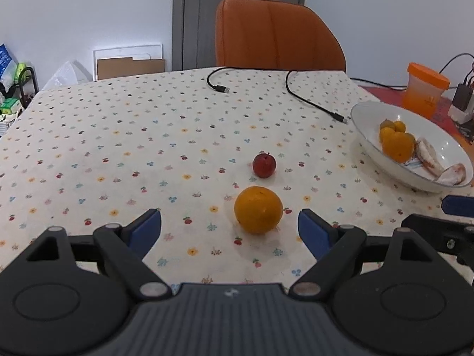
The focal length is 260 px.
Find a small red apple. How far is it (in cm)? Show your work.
Position in the image: (264, 165)
Edges: (258, 177), (270, 153)
Size in pixels = √((270 - 258)² + (177 - 153)²) = 27 px
Physical size ≈ 2.6 cm
Distance from the camera = focal length × physical size / size in pixels = 260 × 2.6 / 27 = 25.0 cm
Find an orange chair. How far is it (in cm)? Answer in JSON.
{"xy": [279, 36], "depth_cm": 71.2}
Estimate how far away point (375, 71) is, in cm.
109.3
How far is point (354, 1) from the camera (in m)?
1.116
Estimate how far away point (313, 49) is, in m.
0.749
